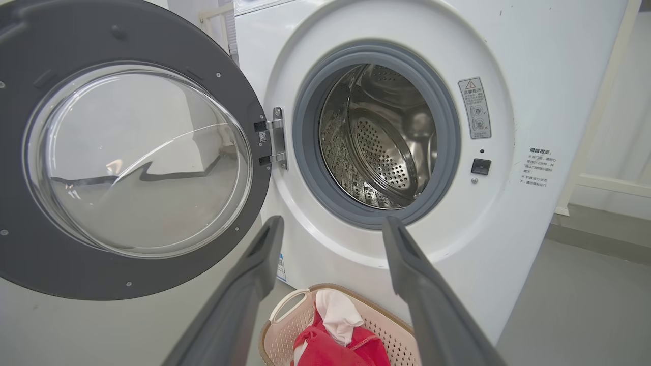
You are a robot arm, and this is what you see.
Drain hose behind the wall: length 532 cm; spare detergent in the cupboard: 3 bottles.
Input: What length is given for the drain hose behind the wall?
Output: 532 cm
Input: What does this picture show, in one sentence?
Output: It shows an open front-loading washing machine with a basket of laundry in front of it and two gripper fingers in the foreground.
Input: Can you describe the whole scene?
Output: A white front-loading washing machine stands with its round door swung open to the left, showing an empty-looking metal drum. Below it is a pale pink basket holding red and white cloth items. Two dark gripper fingers reach in from the bottom edge, and the floor is grey.
Input: how far apart the basket seen at (381, 325) and point (289, 49)
(in metres) Number only.
Output: 0.613
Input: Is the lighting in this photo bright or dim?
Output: Bright
Input: How much distance lies between point (255, 287) and the red clothes seen at (325, 350), point to point (metres)? Number only.
Output: 0.455
